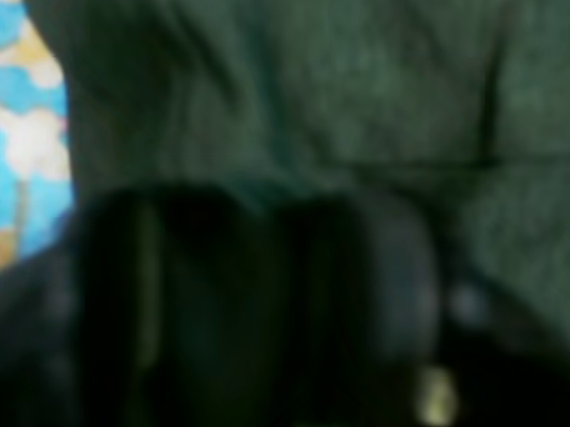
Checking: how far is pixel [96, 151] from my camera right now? 4.7 inches
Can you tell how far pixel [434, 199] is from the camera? 4.2 inches
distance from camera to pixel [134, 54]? 4.3 inches
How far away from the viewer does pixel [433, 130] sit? 4.2 inches
